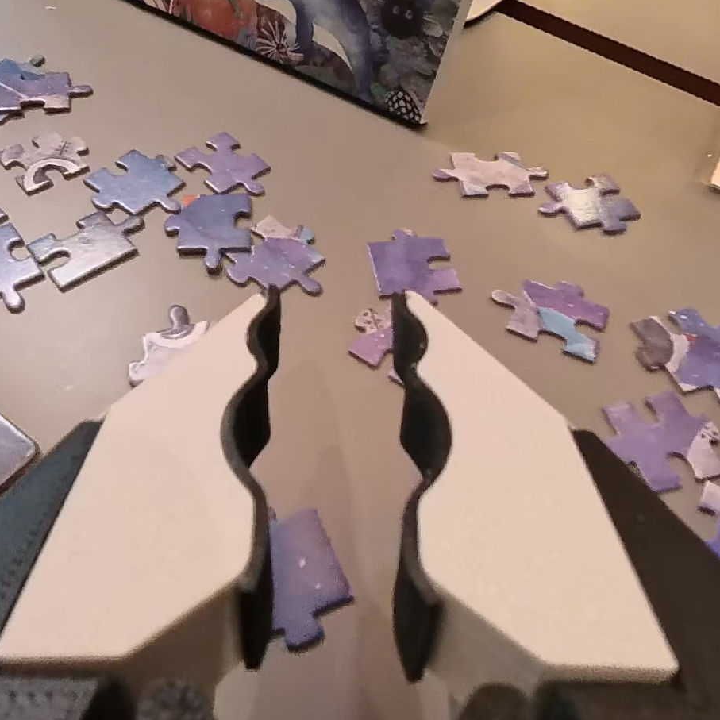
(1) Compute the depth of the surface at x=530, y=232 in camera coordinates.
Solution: 26.0 centimetres
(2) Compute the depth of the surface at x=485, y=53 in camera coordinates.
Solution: 33.6 centimetres
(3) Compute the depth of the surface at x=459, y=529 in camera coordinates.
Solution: 7.8 centimetres
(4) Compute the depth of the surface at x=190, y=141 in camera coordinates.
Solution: 27.6 centimetres
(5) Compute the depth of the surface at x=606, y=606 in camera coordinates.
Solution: 7.0 centimetres
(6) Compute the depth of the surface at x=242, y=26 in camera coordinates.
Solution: 31.1 centimetres
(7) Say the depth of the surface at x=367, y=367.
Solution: 21.5 centimetres
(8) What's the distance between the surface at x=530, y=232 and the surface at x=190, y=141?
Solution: 15.0 centimetres
